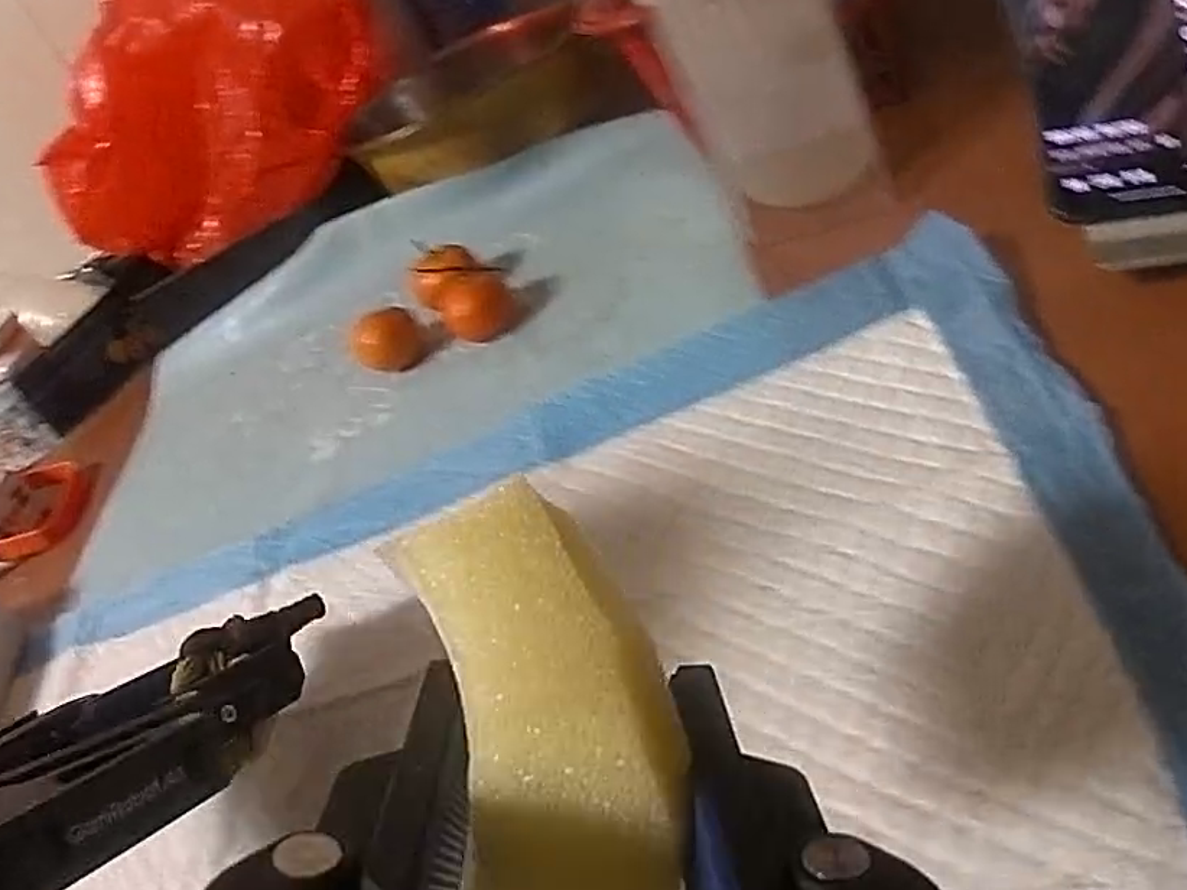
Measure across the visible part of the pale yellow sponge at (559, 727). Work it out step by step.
Real size ~ 2.4 cm
Edges: (470, 746), (672, 705)
Apparent size = sqrt((672 - 470)**2 + (746 - 705)**2) = 206 px
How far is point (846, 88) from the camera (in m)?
0.331
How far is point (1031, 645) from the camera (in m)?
0.190
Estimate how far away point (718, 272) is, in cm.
36.7
